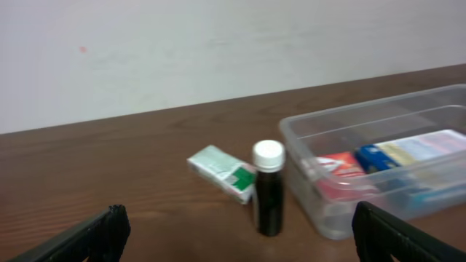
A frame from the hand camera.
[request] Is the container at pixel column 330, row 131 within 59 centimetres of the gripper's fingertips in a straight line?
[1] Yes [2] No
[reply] 1
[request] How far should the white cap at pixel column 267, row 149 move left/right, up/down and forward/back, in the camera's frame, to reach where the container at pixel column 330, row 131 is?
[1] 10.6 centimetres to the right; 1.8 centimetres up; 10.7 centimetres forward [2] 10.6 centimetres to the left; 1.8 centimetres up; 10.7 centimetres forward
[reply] 1
